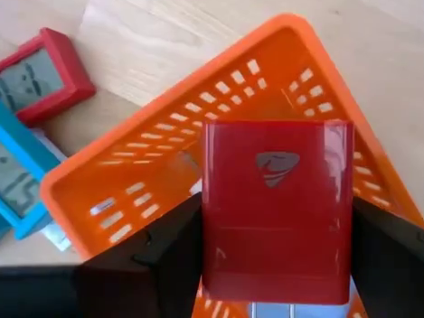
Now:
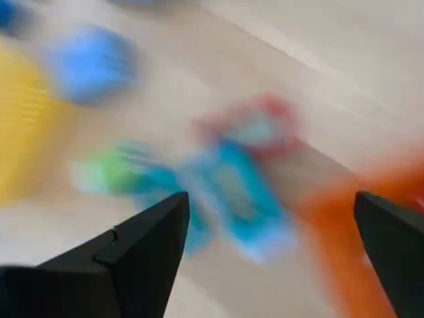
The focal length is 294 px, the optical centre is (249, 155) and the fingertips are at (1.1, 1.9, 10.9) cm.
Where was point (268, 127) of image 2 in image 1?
[41, 76]
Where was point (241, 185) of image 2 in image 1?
[14, 160]
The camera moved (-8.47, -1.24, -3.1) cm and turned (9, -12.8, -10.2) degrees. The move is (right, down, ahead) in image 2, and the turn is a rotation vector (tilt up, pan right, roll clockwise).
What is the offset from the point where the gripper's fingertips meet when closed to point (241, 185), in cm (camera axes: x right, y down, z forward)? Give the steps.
In image 1: (14, 160)
Lens distortion: small
Corrected for the turn = (14, 160) rotated by (-9, 12.8, 10.2) degrees = (104, 172)
Disparity in x = 104 - 241 = -137 px
Pixels from centre = 104 - 249 = -145 px
Depth = (focal length * move right - pixels from centre * move ahead) / disparity = (294 * (-8.47) - (-145) * (-3.1)) / (-137) = (-2490.18 - 449.5) / (-137) = -2939.68 / (-137) = 21.5 cm
Right of the camera = (x - centre x) * depth / focal length = (241 - 249) * 21.5 / 294 = -0.6 cm
Down from the camera = (y - centre y) * depth / focal length = (185 - 155) * 21.5 / 294 = 2.2 cm
Offset = (right, down, depth) - fingertips = (-0.6, 2.2, 21.5) - (1.1, 1.9, 10.9) = (-1.7, 0.3, 10.6) cm
Between the fingers? no
